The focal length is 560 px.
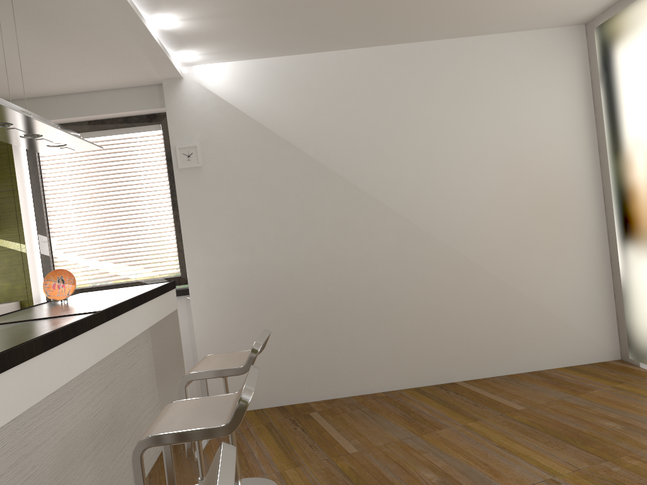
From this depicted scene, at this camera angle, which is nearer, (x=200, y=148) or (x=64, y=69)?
(x=64, y=69)

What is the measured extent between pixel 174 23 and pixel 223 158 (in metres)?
1.16

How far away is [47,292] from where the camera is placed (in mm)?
3176

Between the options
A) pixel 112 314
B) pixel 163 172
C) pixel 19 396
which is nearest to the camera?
pixel 19 396

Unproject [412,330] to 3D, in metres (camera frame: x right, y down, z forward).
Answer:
(0.72, 0.71, 4.51)

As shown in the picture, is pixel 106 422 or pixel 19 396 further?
pixel 106 422

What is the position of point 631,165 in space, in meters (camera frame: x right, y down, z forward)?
(2.27, -0.57, 4.12)

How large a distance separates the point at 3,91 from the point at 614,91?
180 inches

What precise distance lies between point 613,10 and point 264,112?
8.91 feet

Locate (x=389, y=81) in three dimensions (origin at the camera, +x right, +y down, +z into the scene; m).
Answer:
(0.53, -1.29, 4.46)

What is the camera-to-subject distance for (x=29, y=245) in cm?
451

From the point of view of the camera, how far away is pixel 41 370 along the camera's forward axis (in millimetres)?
1812

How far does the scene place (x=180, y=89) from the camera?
438 centimetres

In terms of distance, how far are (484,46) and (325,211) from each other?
6.06 ft

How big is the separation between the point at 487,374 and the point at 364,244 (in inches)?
57.5

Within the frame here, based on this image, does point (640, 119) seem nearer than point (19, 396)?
No

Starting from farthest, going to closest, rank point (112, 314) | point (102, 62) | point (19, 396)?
point (102, 62)
point (112, 314)
point (19, 396)

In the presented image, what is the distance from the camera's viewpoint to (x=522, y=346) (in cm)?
457

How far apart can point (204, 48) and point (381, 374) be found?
9.28ft

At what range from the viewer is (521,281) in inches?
179

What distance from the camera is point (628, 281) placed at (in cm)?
433

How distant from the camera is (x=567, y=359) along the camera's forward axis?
4590 millimetres

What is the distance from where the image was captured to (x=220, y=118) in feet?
14.4
